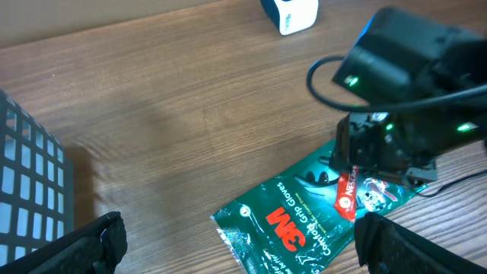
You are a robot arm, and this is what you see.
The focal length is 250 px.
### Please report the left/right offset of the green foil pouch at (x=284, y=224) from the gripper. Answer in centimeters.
right 5.6 centimeters

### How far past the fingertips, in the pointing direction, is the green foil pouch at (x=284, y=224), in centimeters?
about 17.6 centimeters

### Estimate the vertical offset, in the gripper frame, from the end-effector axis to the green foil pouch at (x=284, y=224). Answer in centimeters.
down 18.0 centimeters

